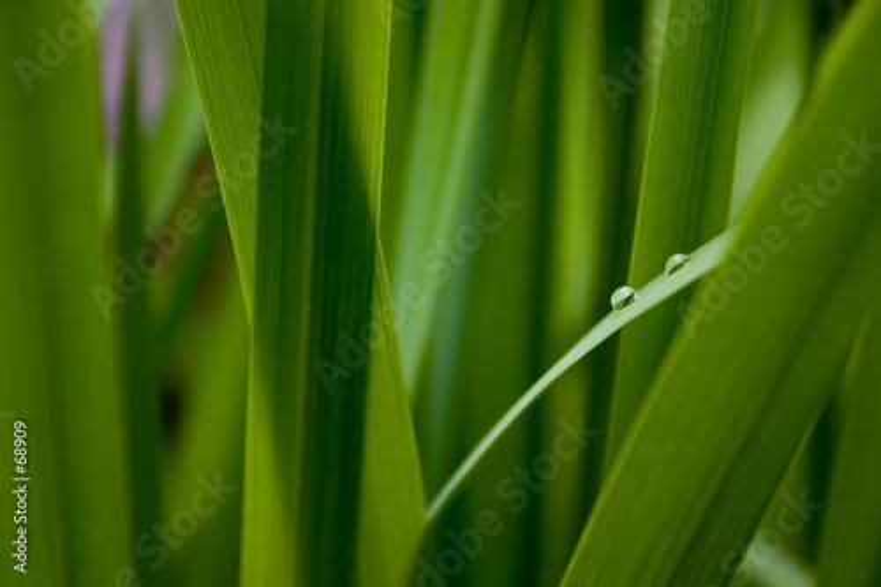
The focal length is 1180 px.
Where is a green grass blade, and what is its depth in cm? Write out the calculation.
Pixel: (580, 349)
Endpoints: (429, 508), (732, 233)
Size in the image = √((732 - 429)² + (508 - 233)²) = 409 px
True size ≈ 8.0 cm
Depth = focal length · true size / size in the image = 1180 · 8.0 / 409 = 23.1 cm
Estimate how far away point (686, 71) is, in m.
0.25
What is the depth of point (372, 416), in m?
0.24
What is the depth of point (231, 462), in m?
0.29
